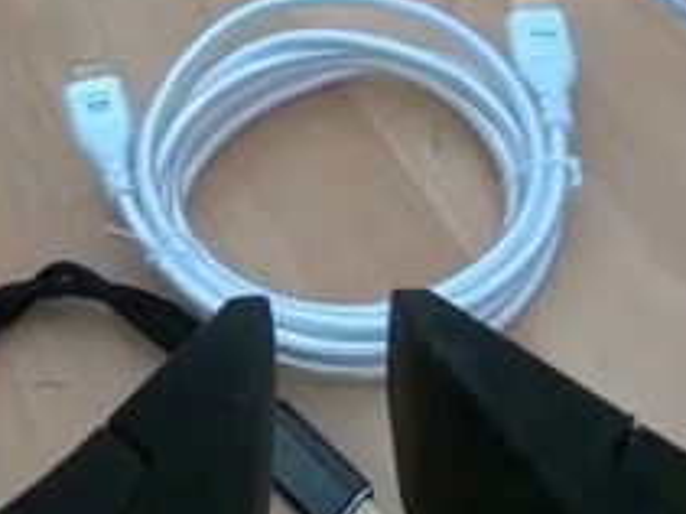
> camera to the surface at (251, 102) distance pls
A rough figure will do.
Approximately 14 inches.
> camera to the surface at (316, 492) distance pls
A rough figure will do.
Approximately 11 inches.
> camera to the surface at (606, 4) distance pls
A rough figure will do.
Approximately 15 inches.
